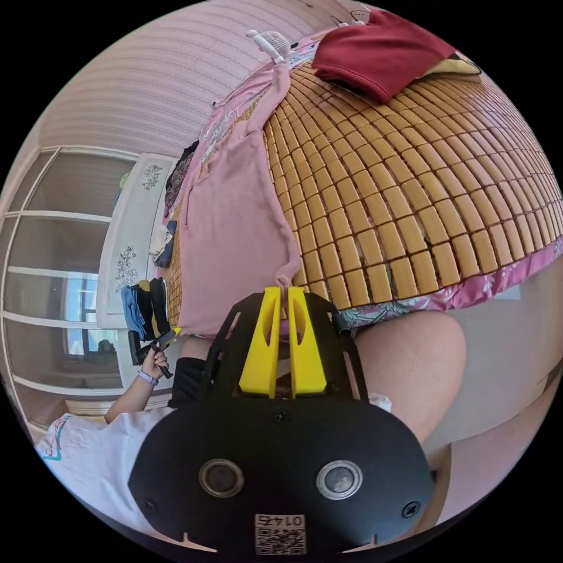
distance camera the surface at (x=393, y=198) about 13.0 cm
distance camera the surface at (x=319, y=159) about 18.9 cm
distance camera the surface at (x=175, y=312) about 63.1 cm
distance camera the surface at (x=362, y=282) about 15.4 cm
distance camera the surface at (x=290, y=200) about 22.3 cm
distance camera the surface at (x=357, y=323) about 18.2 cm
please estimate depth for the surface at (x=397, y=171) about 12.3 cm
